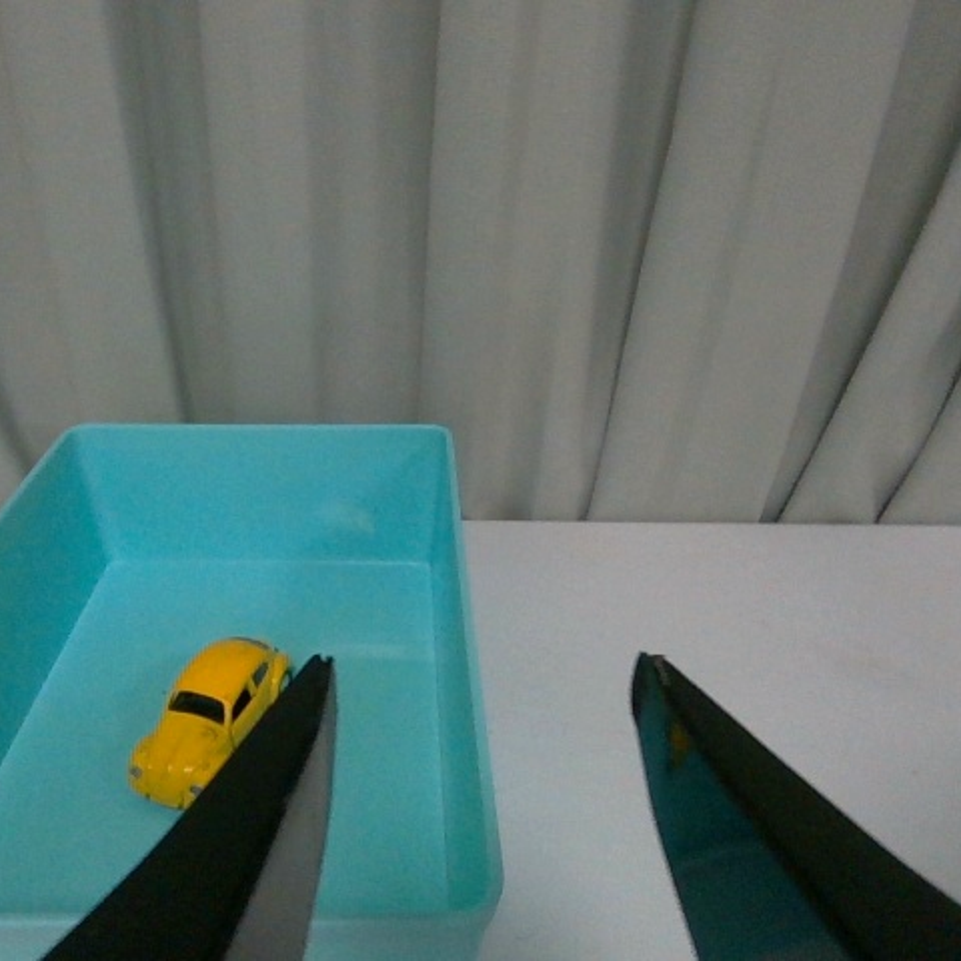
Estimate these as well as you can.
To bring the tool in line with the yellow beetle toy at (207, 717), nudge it left.
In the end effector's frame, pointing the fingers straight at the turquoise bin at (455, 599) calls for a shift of 1 in right and 6 in down.
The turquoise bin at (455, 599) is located 11 in from the end effector's fingertips.
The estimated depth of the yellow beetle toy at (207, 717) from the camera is 15 in.
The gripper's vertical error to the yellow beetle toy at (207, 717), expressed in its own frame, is 9 in down.
